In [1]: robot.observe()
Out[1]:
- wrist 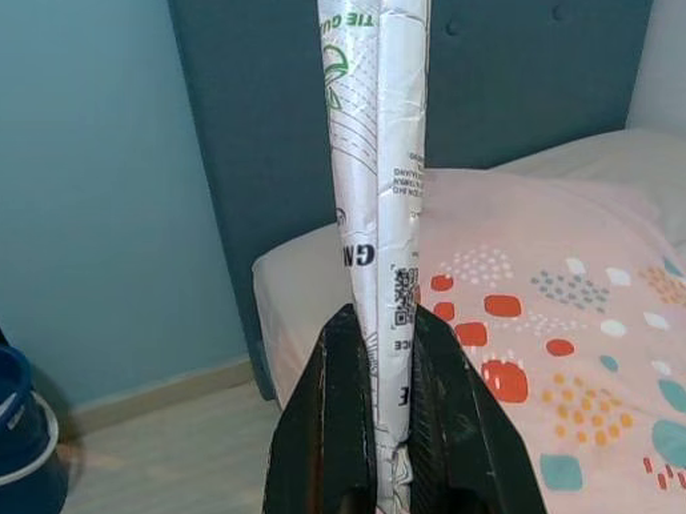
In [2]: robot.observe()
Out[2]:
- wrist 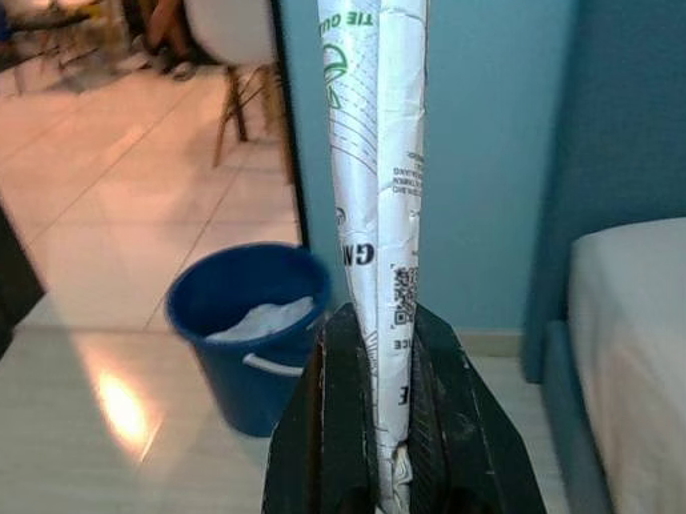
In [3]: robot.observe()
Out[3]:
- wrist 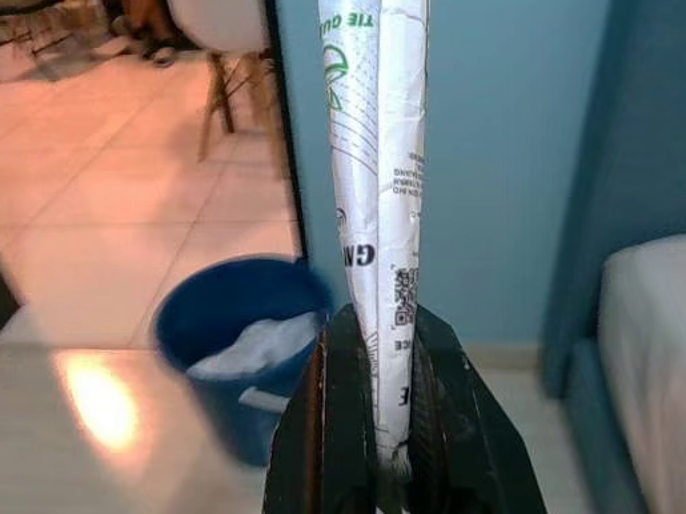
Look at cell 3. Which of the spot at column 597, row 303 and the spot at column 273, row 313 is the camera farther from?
the spot at column 273, row 313
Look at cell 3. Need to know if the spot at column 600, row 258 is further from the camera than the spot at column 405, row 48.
yep
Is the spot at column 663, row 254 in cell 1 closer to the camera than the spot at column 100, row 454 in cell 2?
yep
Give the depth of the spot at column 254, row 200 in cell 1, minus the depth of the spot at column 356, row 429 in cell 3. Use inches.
32.2 inches
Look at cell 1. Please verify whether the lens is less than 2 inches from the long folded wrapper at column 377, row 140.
nope
